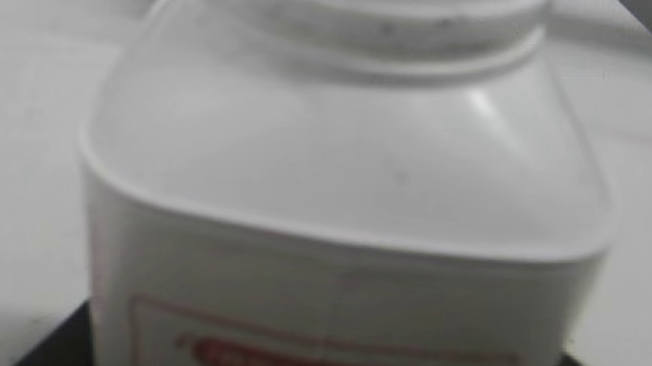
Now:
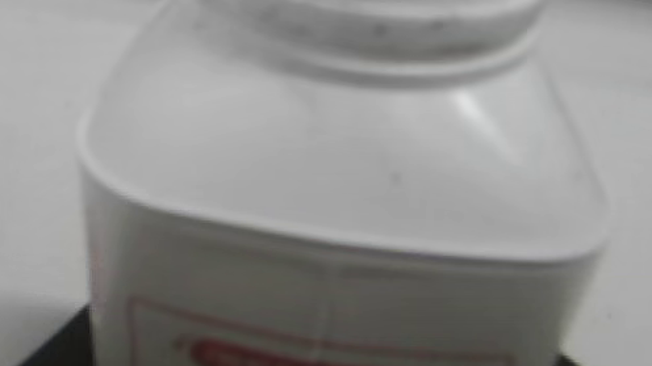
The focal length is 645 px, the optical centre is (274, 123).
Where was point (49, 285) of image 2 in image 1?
[8, 296]
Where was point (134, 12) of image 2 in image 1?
[110, 28]
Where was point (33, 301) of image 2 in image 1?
out of view
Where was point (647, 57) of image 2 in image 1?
[614, 100]
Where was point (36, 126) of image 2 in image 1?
[2, 133]
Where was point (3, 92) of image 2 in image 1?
out of view
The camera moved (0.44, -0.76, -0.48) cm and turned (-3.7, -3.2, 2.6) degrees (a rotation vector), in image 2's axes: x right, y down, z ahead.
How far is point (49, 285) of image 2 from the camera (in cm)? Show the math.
In image 1: (8, 296)
Lens distortion: small
Corrected for the turn = (8, 296) rotated by (3.7, 3.2, -2.6) degrees = (60, 260)
Shift in y = 260 - 285 = -25 px
Pixels from centre = 260 - 123 = 137 px
Depth = (focal length * move down - pixels from centre * move ahead) / shift = (645 * (-0.76) - 137 * (-0.48)) / (-25) = (-490.2 - (-65.76)) / (-25) = -424.44 / (-25) = 17.0 cm
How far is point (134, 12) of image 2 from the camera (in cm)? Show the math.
In image 1: (110, 28)
Lens distortion: small
Corrected for the turn = (110, 28) rotated by (3.7, 3.2, -2.6) degrees = (141, -7)
Shift in y = -7 - 12 = -19 px
Pixels from centre = -7 - 123 = -130 px
Depth = (focal length * move down - pixels from centre * move ahead) / shift = (645 * (-0.76) - (-130) * (-0.48)) / (-19) = (-490.2 - 62.4) / (-19) = -552.6 / (-19) = 29.1 cm
